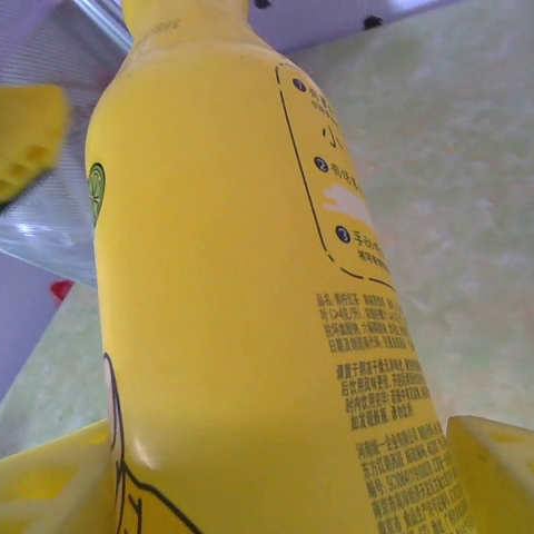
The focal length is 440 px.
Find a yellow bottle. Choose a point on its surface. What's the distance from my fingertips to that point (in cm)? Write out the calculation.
Where the fingertips would meet: at (304, 437), depth ≈ 9.3 cm
Yellow bottle: at (273, 411), depth ≈ 6.3 cm
Forward = object depth - fingertip depth = 6.3 - 9.3 = -3.0 cm
Right of the fingertips ≈ -0.5 cm
Down from the fingertips ≈ -1.6 cm
Total distance = √(forward² + right² + down²) = √((-3.0)² + (-0.5)² + (-1.6)²) = 3.4 cm
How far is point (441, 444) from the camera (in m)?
0.074
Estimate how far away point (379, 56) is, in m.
0.437
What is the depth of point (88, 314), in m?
0.559
